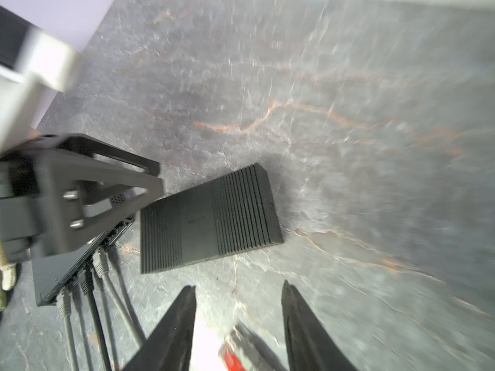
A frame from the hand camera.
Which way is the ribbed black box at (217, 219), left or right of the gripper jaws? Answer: left
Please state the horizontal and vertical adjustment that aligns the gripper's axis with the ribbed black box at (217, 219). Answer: 1.6 cm to the left, then 2.6 cm down
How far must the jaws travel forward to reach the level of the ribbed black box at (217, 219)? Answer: about 8.9 cm
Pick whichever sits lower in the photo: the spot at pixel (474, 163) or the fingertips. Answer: the fingertips
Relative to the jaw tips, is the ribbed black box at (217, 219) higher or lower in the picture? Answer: higher
